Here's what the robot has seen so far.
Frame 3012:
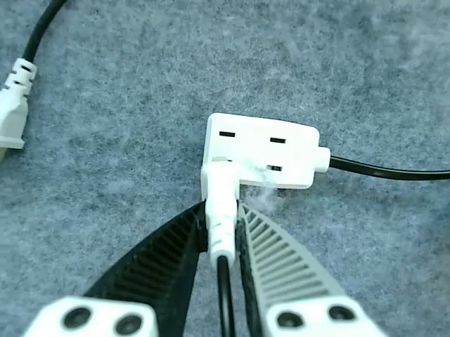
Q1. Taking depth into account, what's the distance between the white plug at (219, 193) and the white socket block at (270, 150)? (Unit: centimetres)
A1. 3.4

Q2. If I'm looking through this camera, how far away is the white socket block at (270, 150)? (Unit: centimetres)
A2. 13.9

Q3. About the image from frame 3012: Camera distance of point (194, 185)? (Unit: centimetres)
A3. 15.3

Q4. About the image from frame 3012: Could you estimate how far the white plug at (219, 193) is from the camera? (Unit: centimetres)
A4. 12.0

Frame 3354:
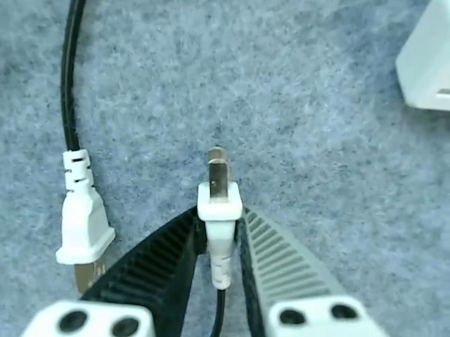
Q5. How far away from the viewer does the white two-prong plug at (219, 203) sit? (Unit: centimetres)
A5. 10.5

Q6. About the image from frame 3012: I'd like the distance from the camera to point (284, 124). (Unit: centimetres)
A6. 13.9

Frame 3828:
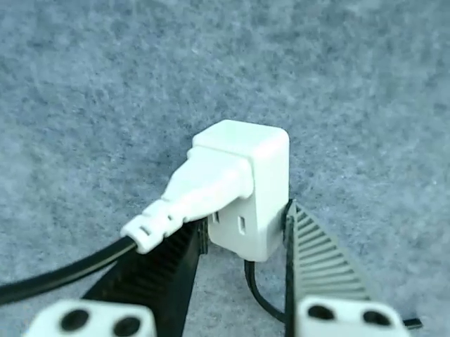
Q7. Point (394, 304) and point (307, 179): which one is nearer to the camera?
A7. point (307, 179)

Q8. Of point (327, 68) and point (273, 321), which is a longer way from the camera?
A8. point (273, 321)

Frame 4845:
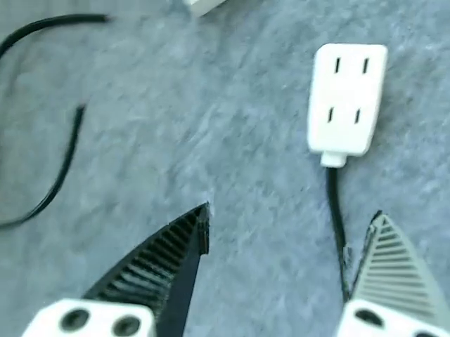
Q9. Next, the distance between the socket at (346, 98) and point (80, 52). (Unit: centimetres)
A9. 15.8

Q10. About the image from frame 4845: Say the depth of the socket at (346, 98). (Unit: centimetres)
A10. 14.6

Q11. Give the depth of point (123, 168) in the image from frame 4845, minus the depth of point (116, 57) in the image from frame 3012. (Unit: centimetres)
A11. 5.1

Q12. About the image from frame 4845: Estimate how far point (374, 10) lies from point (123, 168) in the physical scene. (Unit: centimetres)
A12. 16.7

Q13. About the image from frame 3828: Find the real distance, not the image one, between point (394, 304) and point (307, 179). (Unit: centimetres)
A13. 7.7

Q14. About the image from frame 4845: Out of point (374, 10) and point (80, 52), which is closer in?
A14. point (374, 10)

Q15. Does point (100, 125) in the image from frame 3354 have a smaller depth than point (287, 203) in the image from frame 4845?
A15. Yes

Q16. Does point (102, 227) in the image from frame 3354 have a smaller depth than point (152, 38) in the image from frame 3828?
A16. No

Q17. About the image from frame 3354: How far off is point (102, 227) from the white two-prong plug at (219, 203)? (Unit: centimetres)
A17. 4.8

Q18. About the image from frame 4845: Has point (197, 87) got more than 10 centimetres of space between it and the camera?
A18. Yes

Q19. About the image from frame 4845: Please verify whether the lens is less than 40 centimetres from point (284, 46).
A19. Yes

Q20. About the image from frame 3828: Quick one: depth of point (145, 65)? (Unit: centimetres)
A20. 10.3

